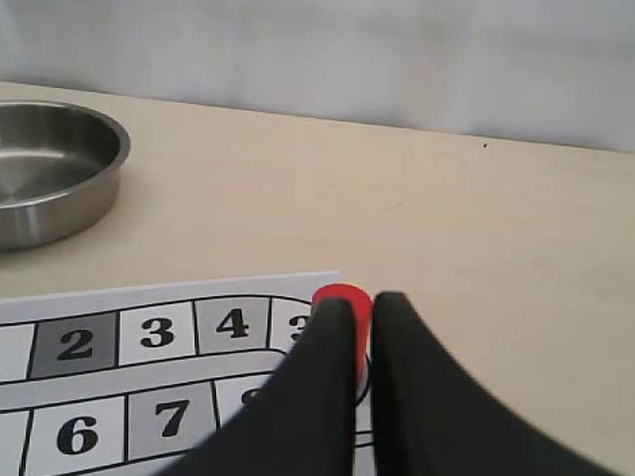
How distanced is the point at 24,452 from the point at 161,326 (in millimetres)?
104

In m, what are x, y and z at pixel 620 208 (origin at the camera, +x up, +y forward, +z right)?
(0.027, 0.606, 0.278)

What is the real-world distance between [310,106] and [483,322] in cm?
35.3

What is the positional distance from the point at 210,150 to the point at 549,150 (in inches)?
14.11

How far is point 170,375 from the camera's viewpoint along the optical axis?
388mm

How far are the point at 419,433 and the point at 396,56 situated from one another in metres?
0.639

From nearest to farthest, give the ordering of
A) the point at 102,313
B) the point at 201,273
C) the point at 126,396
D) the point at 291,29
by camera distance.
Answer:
the point at 126,396 → the point at 102,313 → the point at 201,273 → the point at 291,29

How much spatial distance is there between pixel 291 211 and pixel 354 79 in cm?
21.5

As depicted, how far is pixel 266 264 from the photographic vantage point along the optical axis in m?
0.483

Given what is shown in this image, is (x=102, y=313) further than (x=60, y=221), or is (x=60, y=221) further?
(x=60, y=221)

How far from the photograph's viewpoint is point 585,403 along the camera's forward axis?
1.299 ft

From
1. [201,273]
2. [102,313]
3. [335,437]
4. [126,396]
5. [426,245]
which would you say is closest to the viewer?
[335,437]

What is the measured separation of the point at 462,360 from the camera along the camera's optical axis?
41.8 cm

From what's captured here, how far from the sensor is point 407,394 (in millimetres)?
83

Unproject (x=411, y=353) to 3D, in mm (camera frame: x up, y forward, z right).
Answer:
(-16, 93, 13)

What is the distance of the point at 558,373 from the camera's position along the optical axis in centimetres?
41.5

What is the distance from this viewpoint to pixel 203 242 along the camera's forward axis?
498 millimetres

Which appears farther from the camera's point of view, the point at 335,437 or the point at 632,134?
the point at 632,134

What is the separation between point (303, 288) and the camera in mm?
462

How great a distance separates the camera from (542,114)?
0.696 meters

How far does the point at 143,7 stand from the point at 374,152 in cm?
27.7

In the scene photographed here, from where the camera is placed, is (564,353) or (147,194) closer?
(564,353)

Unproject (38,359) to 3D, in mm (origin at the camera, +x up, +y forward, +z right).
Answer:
(-68, 391, -158)
